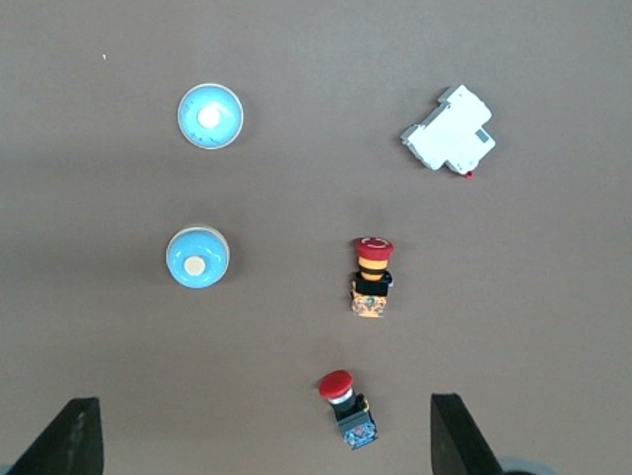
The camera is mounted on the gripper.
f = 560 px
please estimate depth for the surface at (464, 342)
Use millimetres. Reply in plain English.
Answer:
The surface at (464, 342) appears at a camera distance of 625 mm.
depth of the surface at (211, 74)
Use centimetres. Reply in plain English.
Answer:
The camera is separated from the surface at (211, 74) by 54.3 cm.
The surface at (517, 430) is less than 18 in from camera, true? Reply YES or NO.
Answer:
NO
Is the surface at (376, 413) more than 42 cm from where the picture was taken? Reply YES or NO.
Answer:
YES
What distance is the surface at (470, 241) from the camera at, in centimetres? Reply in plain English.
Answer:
Along the camera's viewing axis, the surface at (470, 241) is 59.8 cm out.
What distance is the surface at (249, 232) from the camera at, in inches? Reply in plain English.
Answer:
Measured from the camera, the surface at (249, 232) is 22.9 in away.
